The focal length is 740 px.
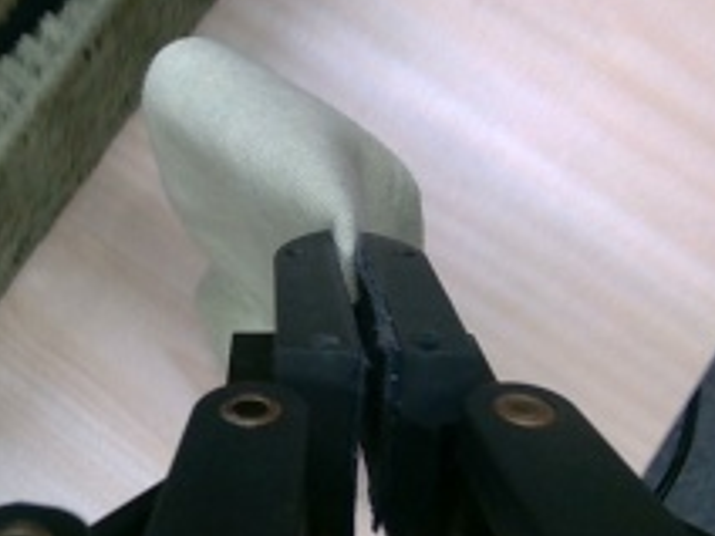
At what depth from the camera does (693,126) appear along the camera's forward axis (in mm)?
254

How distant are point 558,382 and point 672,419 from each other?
0.128ft

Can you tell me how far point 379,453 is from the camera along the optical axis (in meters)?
0.083

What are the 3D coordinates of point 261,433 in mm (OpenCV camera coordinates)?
(-9, 15, 68)

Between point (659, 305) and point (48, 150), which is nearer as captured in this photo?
point (48, 150)

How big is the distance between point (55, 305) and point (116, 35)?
0.091 meters

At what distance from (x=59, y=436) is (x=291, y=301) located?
0.544ft

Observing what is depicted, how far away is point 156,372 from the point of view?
0.745 feet

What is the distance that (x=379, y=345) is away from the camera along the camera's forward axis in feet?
0.275

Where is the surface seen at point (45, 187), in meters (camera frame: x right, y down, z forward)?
(-0.088, -0.023, 0.199)

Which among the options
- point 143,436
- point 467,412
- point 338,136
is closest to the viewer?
point 467,412

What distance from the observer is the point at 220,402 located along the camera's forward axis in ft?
0.237

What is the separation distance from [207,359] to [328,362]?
6.22 inches

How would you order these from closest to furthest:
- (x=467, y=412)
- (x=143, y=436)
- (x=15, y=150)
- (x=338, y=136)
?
1. (x=467, y=412)
2. (x=338, y=136)
3. (x=15, y=150)
4. (x=143, y=436)

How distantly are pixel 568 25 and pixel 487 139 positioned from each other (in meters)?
0.048

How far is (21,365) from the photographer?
0.222 meters

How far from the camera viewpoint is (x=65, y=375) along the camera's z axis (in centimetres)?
22.4

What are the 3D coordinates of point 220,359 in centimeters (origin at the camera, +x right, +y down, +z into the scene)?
(-4.3, 2.8, 22.5)

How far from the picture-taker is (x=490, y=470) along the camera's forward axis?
0.068m

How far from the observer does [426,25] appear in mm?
244

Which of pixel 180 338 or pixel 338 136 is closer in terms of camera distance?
pixel 338 136

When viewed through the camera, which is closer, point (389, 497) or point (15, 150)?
point (389, 497)

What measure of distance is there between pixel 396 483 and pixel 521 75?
0.637ft
